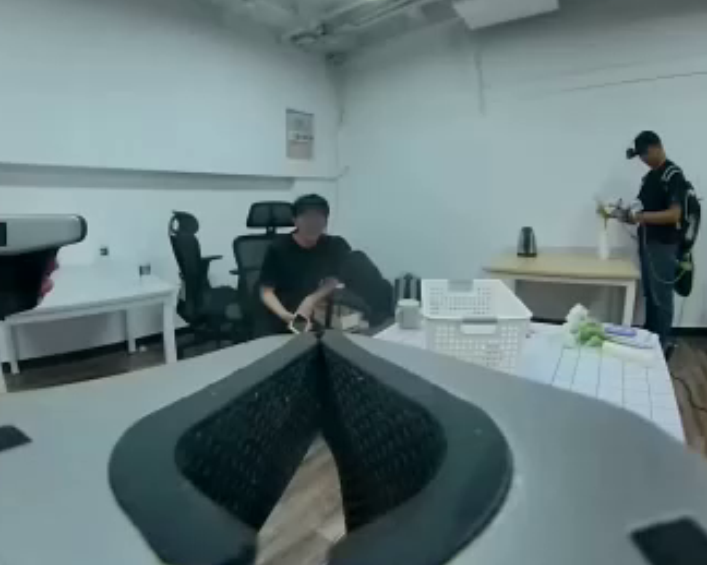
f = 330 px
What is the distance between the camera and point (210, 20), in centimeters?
218.4 cm
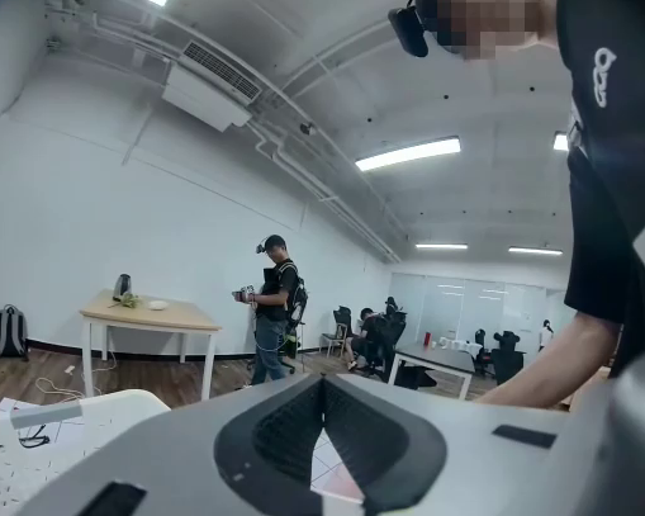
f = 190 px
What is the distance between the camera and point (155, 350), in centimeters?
156.2 cm
